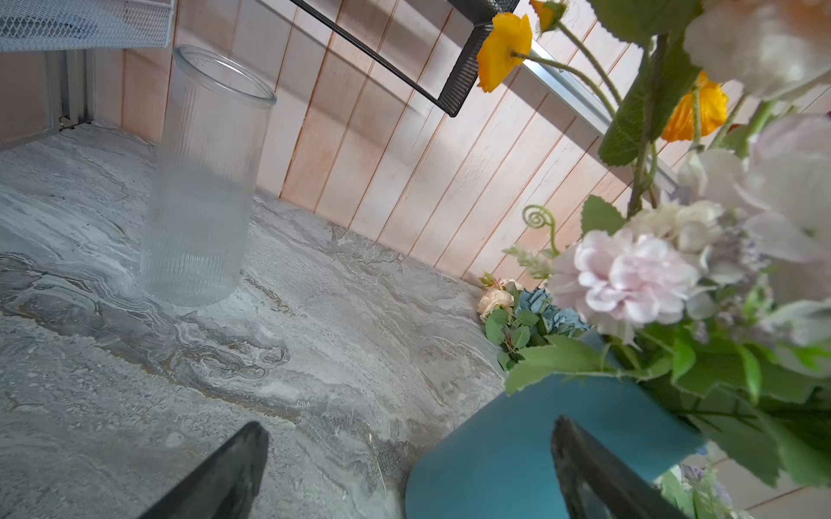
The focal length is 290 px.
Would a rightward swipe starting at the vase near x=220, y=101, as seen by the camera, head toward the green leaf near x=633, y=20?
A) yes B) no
A
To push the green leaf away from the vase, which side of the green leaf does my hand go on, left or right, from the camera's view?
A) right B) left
B
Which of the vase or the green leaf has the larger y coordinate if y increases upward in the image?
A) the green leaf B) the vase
A
